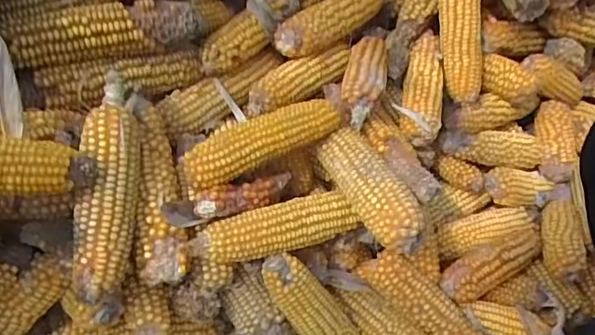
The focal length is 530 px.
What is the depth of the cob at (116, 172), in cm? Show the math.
Edges: (115, 71), (94, 303)
Physical size ≈ 19.6 cm
Apparent size = √((115 - 94)² + (303 - 71)²) = 233 px
Depth = focal length · physical size / apparent size = 530 · 19.6 / 233 = 44.6 cm
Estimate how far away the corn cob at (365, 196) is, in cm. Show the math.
Edges: (328, 136), (414, 244)
Physical size ≈ 13.2 cm
Apparent size = √((414 - 328)² + (244 - 136)²) = 138 px
Depth = focal length · physical size / apparent size = 530 · 13.2 / 138 = 50.7 cm
